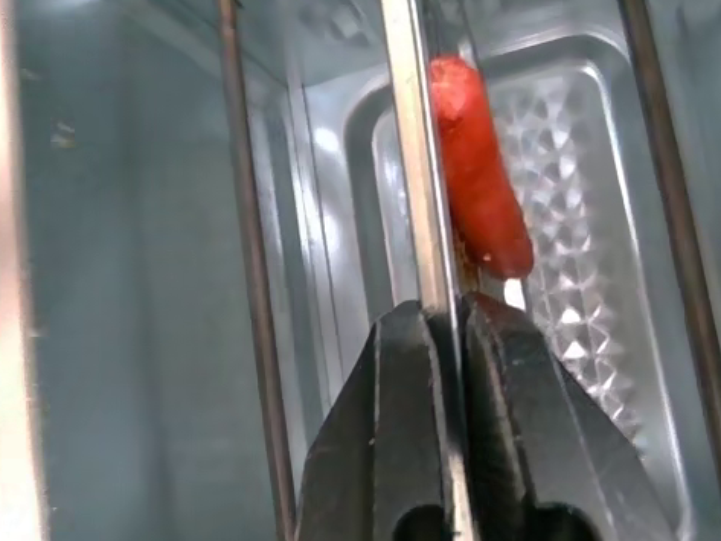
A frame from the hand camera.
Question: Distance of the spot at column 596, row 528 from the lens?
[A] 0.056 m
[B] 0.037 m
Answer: [A] 0.056 m

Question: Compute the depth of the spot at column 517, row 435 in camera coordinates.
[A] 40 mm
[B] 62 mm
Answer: [B] 62 mm

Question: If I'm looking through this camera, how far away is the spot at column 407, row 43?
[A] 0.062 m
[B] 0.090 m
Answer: [B] 0.090 m

